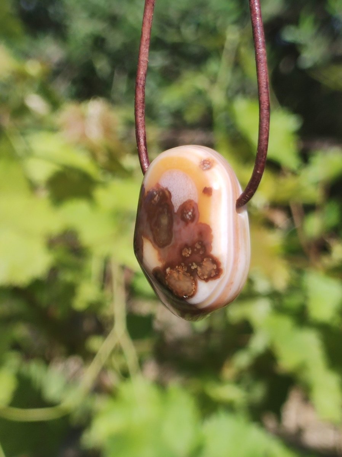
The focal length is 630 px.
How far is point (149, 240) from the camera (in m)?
0.111
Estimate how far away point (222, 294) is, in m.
0.110
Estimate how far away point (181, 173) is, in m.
0.109
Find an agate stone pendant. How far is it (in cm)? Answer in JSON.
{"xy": [191, 231], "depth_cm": 10.7}
